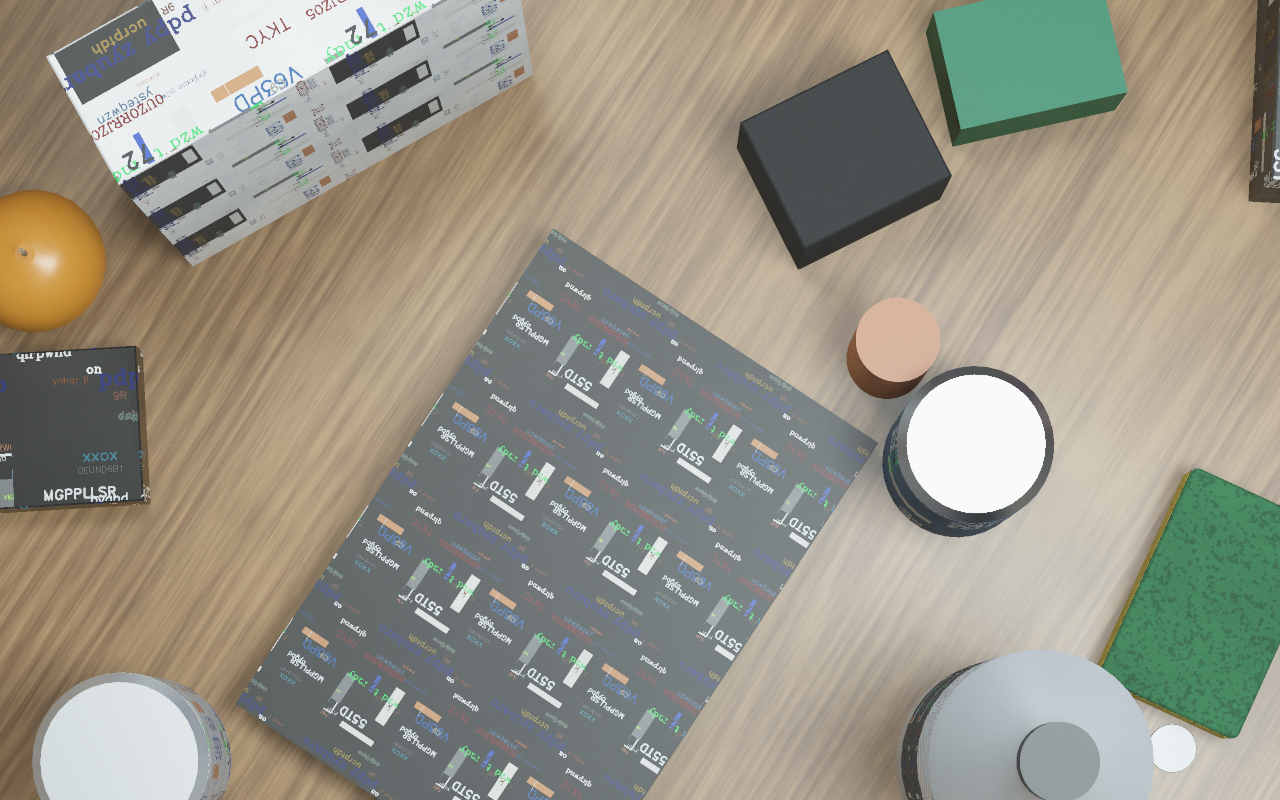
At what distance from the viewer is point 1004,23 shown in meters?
1.95

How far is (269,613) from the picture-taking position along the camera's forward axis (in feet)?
6.51

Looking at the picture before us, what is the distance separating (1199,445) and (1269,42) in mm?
182

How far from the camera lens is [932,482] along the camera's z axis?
1.86 metres

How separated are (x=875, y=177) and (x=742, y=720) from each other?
0.826 ft

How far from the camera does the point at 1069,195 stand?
199.8 cm

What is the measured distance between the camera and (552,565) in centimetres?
195.2

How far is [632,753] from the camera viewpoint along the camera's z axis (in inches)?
76.58

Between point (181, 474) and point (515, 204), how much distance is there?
0.627 feet

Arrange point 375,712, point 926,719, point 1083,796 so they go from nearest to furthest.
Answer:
1. point 1083,796
2. point 926,719
3. point 375,712

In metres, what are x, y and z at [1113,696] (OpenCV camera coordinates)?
(0.184, 0.115, 1.735)

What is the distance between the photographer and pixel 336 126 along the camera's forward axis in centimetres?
185.4

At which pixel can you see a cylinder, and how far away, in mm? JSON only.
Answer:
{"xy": [893, 348], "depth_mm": 1903}

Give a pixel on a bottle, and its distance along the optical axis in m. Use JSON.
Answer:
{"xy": [1026, 734], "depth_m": 1.685}

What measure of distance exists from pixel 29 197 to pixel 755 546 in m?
0.35

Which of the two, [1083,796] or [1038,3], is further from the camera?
[1038,3]

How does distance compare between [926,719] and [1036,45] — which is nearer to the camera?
[926,719]

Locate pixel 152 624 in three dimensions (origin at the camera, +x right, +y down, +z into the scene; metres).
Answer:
(-0.216, 0.100, 1.983)

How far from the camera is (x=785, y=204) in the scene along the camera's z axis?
1915 mm
